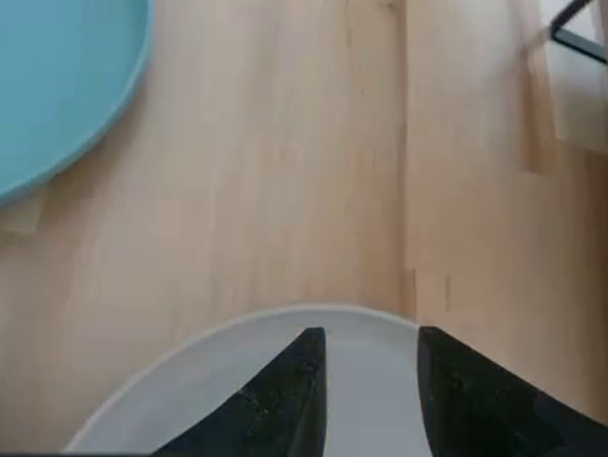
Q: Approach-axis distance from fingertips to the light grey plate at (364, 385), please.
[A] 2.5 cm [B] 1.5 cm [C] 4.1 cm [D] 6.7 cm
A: D
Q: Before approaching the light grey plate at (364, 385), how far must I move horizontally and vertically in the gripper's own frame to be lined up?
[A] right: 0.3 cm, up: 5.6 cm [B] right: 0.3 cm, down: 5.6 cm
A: B
